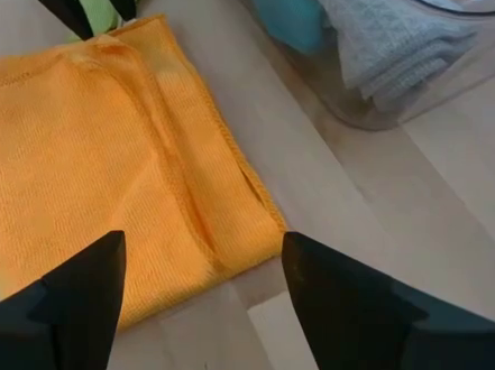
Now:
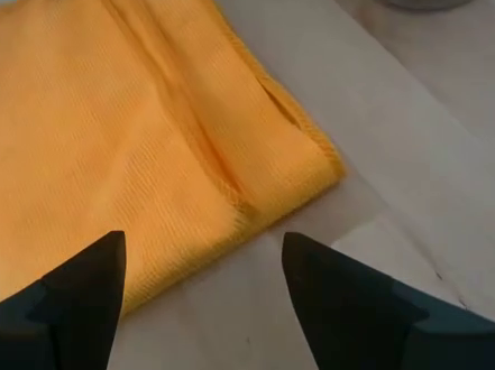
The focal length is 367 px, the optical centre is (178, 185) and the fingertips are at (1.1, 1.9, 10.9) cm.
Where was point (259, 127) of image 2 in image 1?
[234, 200]
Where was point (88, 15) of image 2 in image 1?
[107, 84]
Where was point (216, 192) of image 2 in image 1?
[196, 249]
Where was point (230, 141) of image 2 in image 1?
[210, 208]
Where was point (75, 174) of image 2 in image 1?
[82, 216]
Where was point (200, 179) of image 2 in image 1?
[184, 236]
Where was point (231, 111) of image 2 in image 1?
[213, 183]
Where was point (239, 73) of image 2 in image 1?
[223, 154]
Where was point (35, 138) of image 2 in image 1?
[50, 180]
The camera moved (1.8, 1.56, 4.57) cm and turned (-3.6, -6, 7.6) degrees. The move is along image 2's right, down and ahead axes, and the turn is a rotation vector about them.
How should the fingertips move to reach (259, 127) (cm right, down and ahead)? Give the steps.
Same point in image 1: (234, 200)
Lens distortion: small
With the camera's turn undone = (234, 200) rotated by (3.6, 6, -7.6) degrees = (274, 167)
Parallax in y = 167 − 127 = 40 px
Pixels from centre = 167 − 185 = -18 px
Depth = (focal length × move down − pixels from centre × move ahead) ÷ parallax = (367 × 1.56 − (-18) × 4.57) ÷ 40 = (572.52 − (-82.26)) ÷ 40 = 654.78 ÷ 40 = 16.4 cm
Right of the camera = (x − centre x) × depth ÷ focal length = (259 − 178) × 16.4 ÷ 367 = 3.6 cm
Down from the camera = (y − centre y) × depth ÷ focal length = (127 − 185) × 16.4 ÷ 367 = -2.6 cm
Offset = (right, down, depth) − fingertips = (3.6, -2.6, 16.4) − (1.1, 1.9, 10.9) = (2.5, -4.5, 5.5) cm
Would the fingertips close on that exact spot? no
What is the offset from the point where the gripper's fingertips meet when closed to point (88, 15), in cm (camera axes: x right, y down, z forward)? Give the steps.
Same point in image 1: (107, 84)
Lens distortion: small
With the camera's turn undone = (107, 84) rotated by (3.6, 6, -7.6) degrees = (131, 69)
Parallax in y = 69 − 15 = 54 px
Pixels from centre = 69 − 185 = -116 px
Depth = (focal length × move down − pixels from centre × move ahead) ÷ parallax = (367 × 1.56 − (-116) × 4.57) ÷ 54 = (572.52 − (-530.12)) ÷ 54 = 1102.64 ÷ 54 = 20.4 cm
Right of the camera ≈ -5.1 cm
Down from the camera ≈ -9.6 cm
Offset = (right, down, depth) − fingertips = (-5.1, -9.6, 20.4) − (1.1, 1.9, 10.9) = (-6.2, -11.5, 9.5) cm
Would the fingertips close on that exact spot? no
